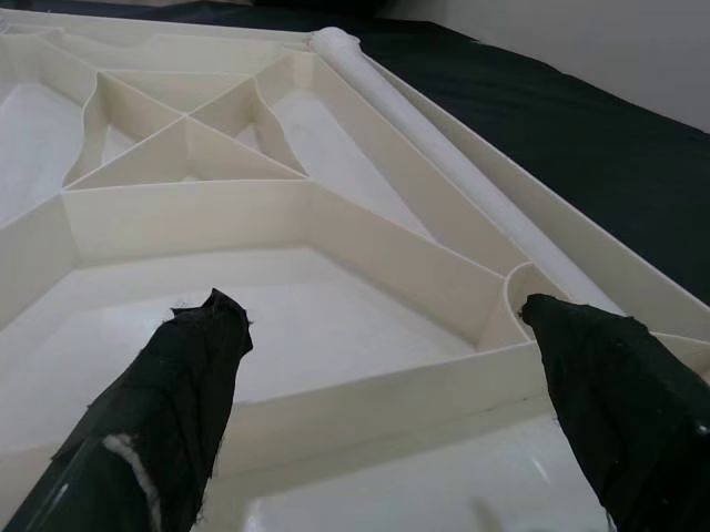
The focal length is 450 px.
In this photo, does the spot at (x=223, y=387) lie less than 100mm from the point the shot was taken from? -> Yes
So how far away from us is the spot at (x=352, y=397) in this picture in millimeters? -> Roughly 121mm.
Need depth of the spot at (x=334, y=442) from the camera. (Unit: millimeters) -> I'd say 132mm.
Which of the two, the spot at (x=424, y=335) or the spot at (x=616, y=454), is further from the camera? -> The spot at (x=424, y=335) sits farther back.
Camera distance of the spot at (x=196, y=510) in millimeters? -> Roughly 72mm from the viewpoint.
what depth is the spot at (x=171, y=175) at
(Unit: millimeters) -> Depth: 234mm.
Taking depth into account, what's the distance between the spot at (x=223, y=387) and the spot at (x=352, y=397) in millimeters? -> roughly 45mm
